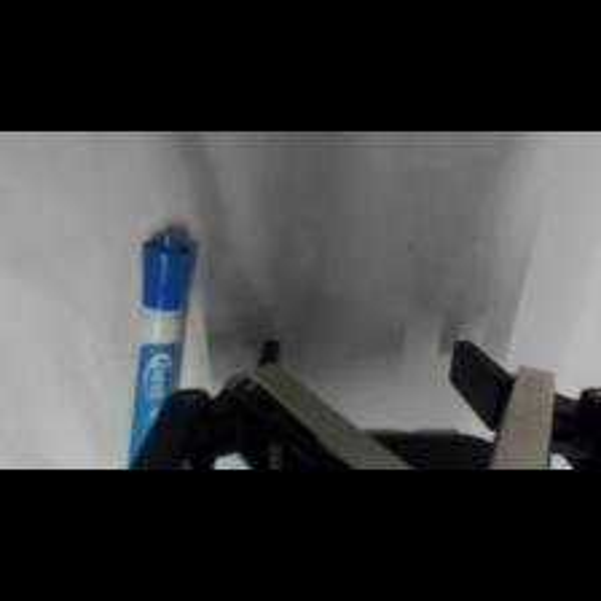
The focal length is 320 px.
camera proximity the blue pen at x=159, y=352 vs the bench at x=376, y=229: the blue pen
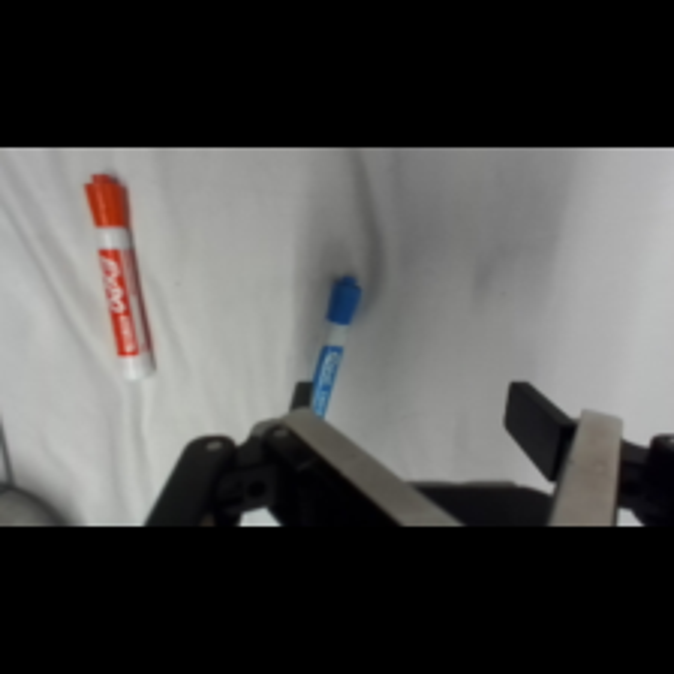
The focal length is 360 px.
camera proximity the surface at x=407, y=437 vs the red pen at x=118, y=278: the red pen at x=118, y=278
